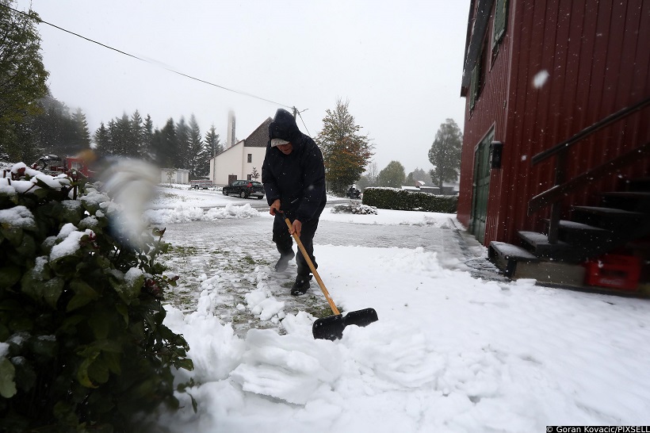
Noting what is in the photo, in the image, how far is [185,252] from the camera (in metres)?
4.93

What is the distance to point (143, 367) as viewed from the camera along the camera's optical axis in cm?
114

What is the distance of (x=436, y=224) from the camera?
36.2 ft

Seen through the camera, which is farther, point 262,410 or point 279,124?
point 279,124

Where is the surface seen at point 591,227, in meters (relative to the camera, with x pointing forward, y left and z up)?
(3.51, -2.79, -0.12)

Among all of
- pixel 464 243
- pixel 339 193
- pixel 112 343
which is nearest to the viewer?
pixel 112 343

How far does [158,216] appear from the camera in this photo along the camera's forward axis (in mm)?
1117

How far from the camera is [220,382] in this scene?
1.62 metres

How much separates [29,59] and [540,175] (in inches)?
553

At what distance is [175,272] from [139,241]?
288 cm

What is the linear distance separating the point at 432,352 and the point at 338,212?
13.1 m

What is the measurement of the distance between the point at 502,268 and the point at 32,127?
4.75 meters

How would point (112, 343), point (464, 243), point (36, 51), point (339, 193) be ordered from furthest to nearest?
point (339, 193) > point (36, 51) > point (464, 243) > point (112, 343)

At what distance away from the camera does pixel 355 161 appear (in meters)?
32.0

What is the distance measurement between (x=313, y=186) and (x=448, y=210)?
18106 mm

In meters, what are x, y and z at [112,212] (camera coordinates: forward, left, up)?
(1.11, 0.70, 0.01)

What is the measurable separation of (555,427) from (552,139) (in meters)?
4.10

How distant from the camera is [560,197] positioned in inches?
136

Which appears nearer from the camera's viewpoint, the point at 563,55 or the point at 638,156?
the point at 638,156

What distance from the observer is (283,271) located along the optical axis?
13.6 ft

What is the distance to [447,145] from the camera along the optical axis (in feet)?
98.6

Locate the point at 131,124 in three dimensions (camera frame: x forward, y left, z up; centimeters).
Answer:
(111, 64, 30)

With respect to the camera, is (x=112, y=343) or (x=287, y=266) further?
(x=287, y=266)
